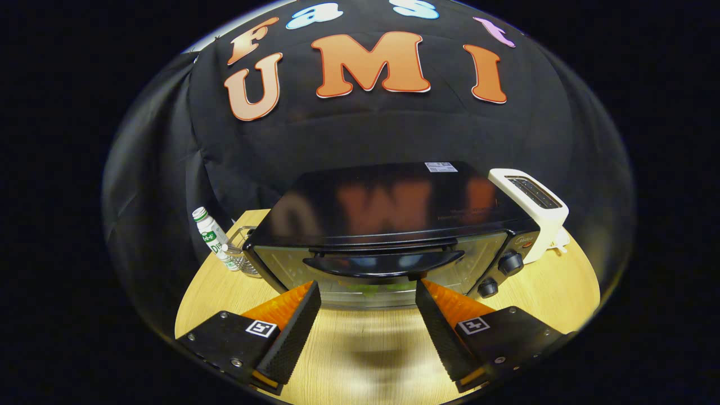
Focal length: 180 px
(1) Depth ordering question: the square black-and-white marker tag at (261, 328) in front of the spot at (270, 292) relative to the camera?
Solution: yes
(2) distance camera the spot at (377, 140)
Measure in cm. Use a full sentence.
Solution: From the viewpoint of this photo, the spot at (377, 140) is 54.1 cm away.
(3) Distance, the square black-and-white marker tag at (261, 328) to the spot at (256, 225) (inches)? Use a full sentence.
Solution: The real-world distance between the square black-and-white marker tag at (261, 328) and the spot at (256, 225) is approximately 21.8 in.
